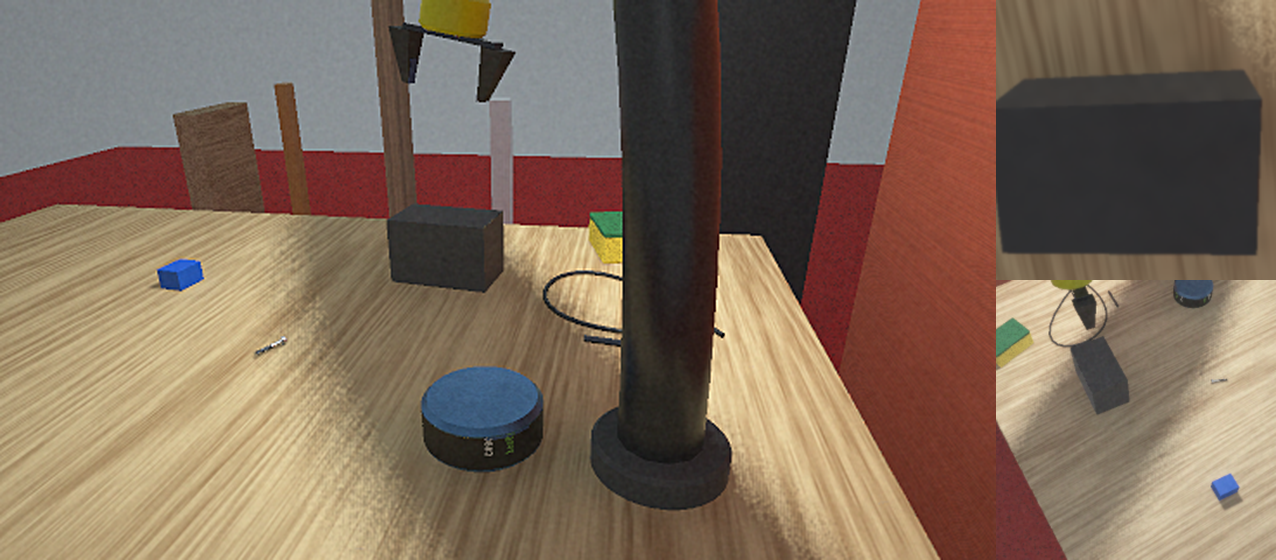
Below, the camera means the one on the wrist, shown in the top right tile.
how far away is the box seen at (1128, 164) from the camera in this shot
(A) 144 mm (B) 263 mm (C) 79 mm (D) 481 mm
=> (B) 263 mm
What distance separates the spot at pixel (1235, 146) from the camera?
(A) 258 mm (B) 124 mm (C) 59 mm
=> (A) 258 mm
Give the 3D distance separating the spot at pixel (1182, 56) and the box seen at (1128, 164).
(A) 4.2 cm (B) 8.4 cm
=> (B) 8.4 cm
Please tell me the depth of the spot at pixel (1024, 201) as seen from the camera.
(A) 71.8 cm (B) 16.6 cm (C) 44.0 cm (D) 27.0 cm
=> (D) 27.0 cm
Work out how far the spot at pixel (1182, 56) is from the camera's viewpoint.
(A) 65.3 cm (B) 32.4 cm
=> (B) 32.4 cm
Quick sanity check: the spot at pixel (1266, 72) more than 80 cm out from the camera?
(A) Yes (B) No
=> (B) No
